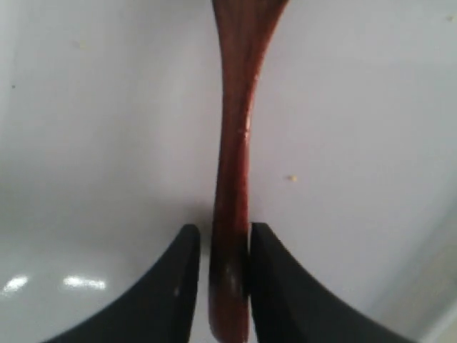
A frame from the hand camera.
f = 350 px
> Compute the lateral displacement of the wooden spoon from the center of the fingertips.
right by 0.006 m
